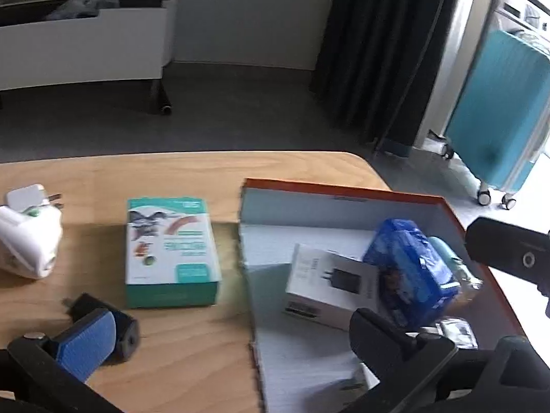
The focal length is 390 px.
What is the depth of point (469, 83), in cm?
128.0
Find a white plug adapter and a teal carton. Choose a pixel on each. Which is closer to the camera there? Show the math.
White plug adapter: at (26, 242), depth ≈ 26.1 cm
Teal carton: at (173, 255), depth ≈ 29.0 cm
Compare the depths: 26.1 < 29.0
Closer to the camera: white plug adapter
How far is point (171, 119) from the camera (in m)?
1.285
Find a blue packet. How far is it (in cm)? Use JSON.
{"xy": [412, 270], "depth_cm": 28.3}
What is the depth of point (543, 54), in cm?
86.7
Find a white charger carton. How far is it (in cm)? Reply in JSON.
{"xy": [319, 286], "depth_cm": 28.8}
